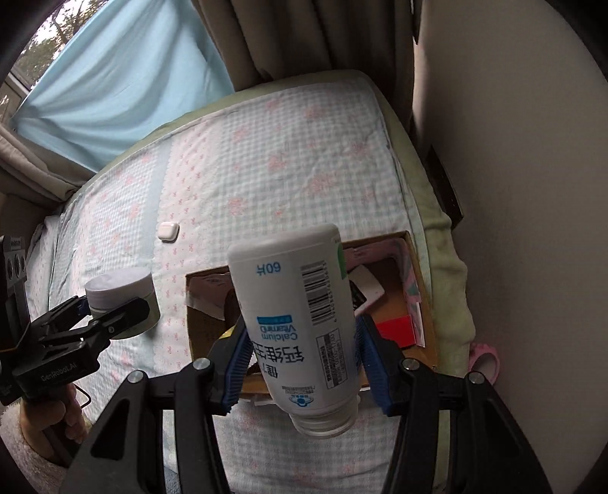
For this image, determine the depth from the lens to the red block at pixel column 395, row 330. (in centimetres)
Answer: Roughly 28.6 cm.
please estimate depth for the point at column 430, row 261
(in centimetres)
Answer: Roughly 33.9 cm.
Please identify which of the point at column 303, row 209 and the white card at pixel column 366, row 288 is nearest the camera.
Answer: The white card at pixel column 366, row 288.
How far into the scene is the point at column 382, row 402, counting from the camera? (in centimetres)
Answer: Roughly 6.7 cm.
